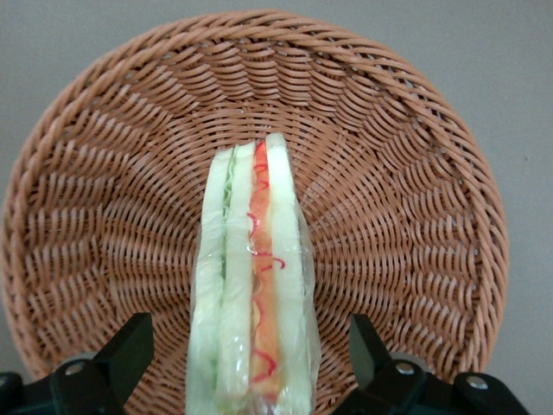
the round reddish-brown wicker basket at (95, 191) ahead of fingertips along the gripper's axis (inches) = 3
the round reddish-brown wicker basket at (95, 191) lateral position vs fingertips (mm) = 109 to the left
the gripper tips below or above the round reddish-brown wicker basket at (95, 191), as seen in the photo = below
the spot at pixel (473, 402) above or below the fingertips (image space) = below
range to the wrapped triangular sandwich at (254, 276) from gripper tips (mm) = 30
